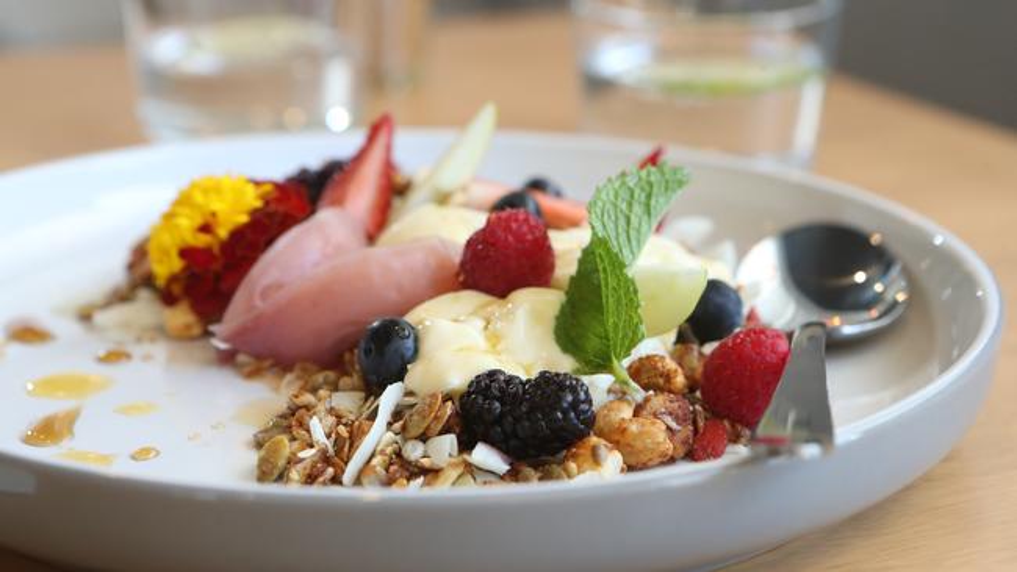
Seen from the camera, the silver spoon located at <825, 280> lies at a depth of 19.3 inches.
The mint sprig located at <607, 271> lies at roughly 16.7 inches from the camera.
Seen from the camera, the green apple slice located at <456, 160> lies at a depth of 19.7 inches.
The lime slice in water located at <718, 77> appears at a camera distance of 26.0 inches.
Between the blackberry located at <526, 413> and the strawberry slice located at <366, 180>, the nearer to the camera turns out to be the blackberry.
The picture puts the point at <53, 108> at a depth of 28.4 inches.
